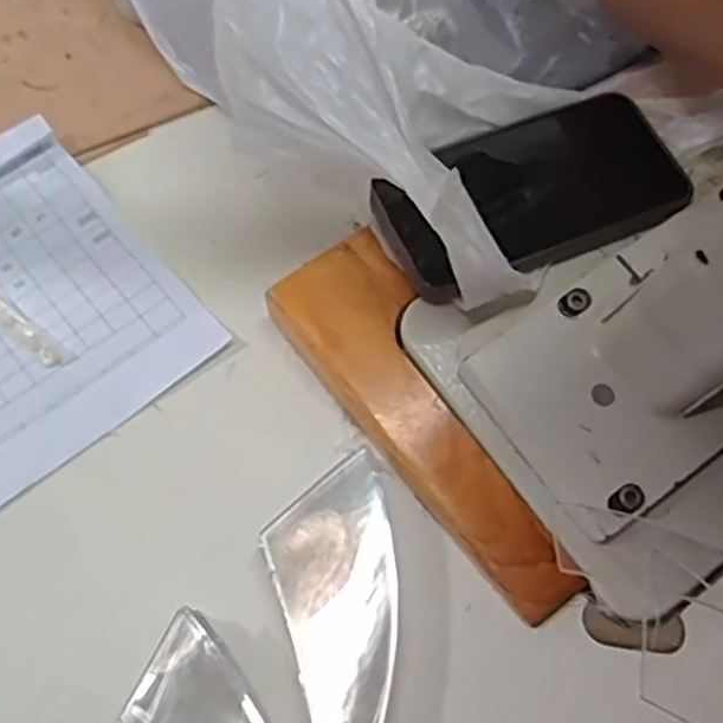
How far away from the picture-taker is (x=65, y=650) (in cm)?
34.0

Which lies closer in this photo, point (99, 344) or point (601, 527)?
point (601, 527)

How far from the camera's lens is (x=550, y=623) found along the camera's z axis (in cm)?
34.0

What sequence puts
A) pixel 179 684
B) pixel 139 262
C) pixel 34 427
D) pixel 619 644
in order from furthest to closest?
1. pixel 139 262
2. pixel 34 427
3. pixel 619 644
4. pixel 179 684

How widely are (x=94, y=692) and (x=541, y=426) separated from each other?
0.732 feet

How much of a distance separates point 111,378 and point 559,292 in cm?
22.1

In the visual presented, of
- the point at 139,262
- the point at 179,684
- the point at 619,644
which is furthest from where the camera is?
the point at 139,262

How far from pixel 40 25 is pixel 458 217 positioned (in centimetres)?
34.9

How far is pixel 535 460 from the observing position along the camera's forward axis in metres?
0.36

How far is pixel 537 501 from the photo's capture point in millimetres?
356

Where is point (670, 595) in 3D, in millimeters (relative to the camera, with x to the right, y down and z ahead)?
(133, 101, 346)

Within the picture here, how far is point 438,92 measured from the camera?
39.6cm

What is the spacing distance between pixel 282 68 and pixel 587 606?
257 mm

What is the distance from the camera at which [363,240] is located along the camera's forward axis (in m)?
0.40

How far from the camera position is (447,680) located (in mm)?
328

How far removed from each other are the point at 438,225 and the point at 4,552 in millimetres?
236

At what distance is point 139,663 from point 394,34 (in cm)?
30.5

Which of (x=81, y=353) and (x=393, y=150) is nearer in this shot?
(x=393, y=150)

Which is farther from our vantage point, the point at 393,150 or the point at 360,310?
the point at 360,310

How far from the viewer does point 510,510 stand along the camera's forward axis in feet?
1.16

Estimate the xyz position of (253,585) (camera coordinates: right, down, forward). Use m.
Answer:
(-0.047, 0.097, 0.349)

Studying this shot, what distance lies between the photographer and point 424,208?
0.32m

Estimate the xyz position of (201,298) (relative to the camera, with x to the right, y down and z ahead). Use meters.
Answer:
(-0.083, -0.033, 0.416)
